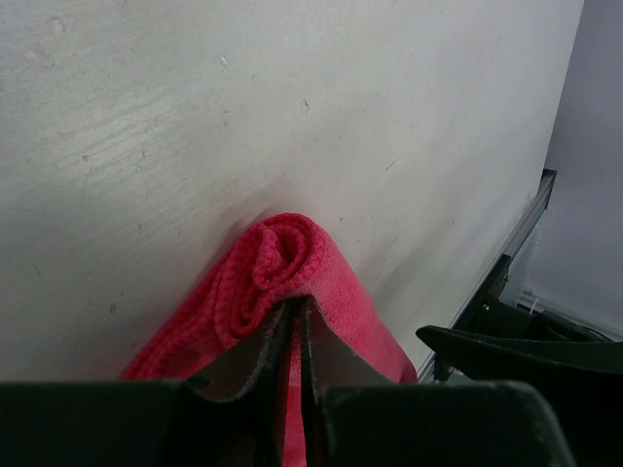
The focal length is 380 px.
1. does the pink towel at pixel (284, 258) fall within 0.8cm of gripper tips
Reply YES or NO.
NO
